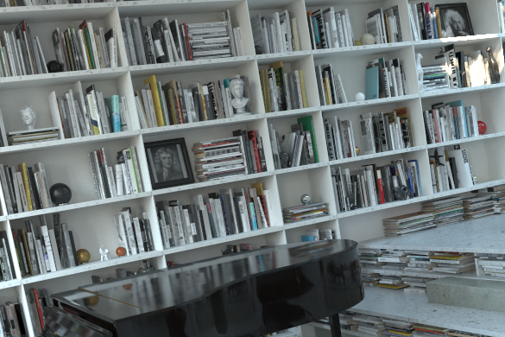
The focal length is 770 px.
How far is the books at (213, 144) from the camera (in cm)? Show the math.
Edges: (192, 146), (240, 141)
True size ≈ 31.5 cm
Apparent size = √((240 − 192)² + (146 − 141)²) = 48 px
Distance = focal length × true size / apparent size = 770 × 31.5 / 48 = 505.3 cm
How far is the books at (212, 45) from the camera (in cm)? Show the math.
Edges: (190, 45), (229, 44)
True size ≈ 25.4 cm
Apparent size = √((229 − 190)² + (45 − 44)²) = 39 px
Distance = focal length × true size / apparent size = 770 × 25.4 / 39 = 501.5 cm
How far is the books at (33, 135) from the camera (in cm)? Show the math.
Edges: (7, 138), (59, 132)
True size ≈ 30.3 cm
Apparent size = √((59 − 7)² + (138 − 132)²) = 52 px
Distance = focal length × true size / apparent size = 770 × 30.3 / 52 = 448.7 cm
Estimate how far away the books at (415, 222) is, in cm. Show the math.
Edges: (386, 225), (434, 222)
True size ≈ 35.9 cm
Apparent size = √((434 − 386)² + (225 − 222)²) = 48 px
Distance = focal length × true size / apparent size = 770 × 35.9 / 48 = 575.9 cm
